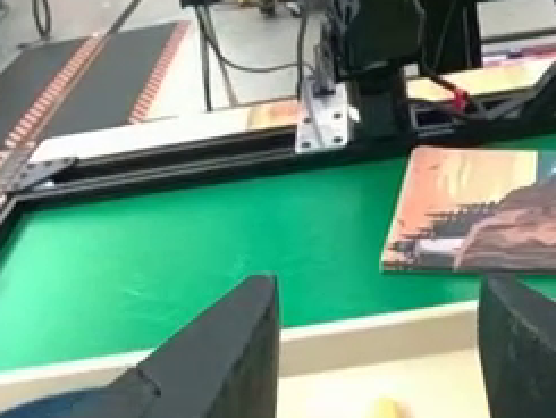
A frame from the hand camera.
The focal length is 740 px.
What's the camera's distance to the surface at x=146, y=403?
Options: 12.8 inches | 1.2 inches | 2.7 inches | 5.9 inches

2.7 inches

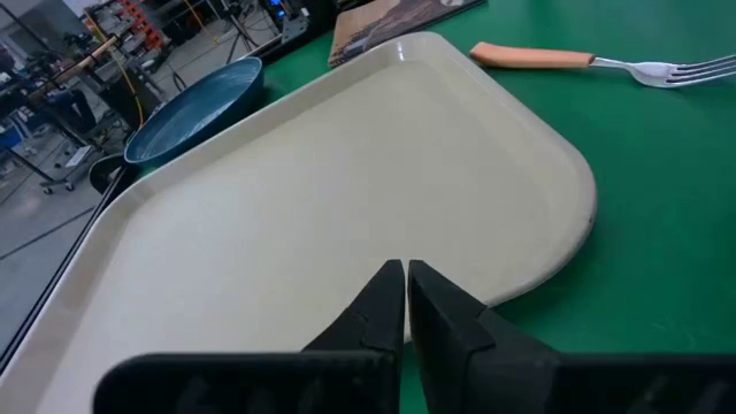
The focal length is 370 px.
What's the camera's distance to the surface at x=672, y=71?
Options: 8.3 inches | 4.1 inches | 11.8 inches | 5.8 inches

8.3 inches

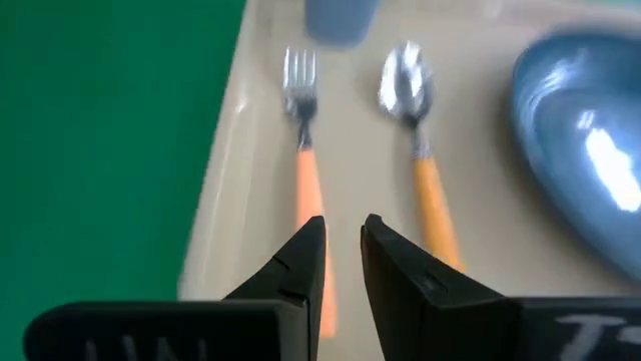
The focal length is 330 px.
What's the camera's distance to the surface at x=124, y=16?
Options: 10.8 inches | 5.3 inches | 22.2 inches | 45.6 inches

10.8 inches

